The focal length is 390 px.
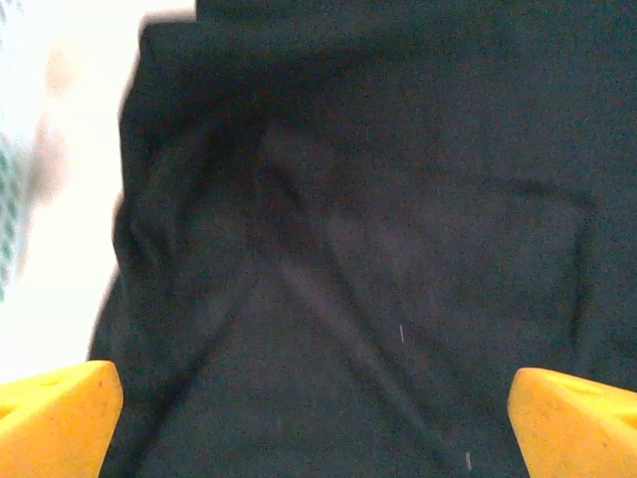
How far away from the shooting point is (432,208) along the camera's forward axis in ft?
0.680

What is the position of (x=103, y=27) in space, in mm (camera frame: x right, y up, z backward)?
(-120, 124, -223)

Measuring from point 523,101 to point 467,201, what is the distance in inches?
2.51

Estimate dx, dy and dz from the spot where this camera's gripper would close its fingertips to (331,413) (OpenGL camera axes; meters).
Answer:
(0.009, -0.054, -0.106)

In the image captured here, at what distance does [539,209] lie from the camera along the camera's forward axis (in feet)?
0.673

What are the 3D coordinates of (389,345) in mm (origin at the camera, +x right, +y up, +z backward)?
(40, -53, -202)

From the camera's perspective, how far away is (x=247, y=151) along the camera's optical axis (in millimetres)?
212

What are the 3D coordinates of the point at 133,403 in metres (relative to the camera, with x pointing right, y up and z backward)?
(-0.092, -0.083, -0.201)

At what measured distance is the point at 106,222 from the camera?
213 mm

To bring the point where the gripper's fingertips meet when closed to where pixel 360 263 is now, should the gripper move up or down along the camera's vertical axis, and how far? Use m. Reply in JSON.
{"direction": "up", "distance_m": 0.023}

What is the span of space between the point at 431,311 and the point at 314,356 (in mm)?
65

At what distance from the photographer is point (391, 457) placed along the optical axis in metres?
0.197

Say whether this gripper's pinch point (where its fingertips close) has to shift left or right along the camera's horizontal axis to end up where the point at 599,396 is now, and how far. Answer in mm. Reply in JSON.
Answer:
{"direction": "right", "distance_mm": 54}

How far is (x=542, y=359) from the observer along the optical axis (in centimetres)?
19.8

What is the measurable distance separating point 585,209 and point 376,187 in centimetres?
11.0

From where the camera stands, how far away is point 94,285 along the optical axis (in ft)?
0.689

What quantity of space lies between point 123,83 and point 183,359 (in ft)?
0.516

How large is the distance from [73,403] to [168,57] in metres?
0.162

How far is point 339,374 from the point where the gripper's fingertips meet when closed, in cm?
11.4

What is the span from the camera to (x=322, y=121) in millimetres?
213

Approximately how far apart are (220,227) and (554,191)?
0.586 ft

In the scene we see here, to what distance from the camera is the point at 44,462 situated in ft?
0.229
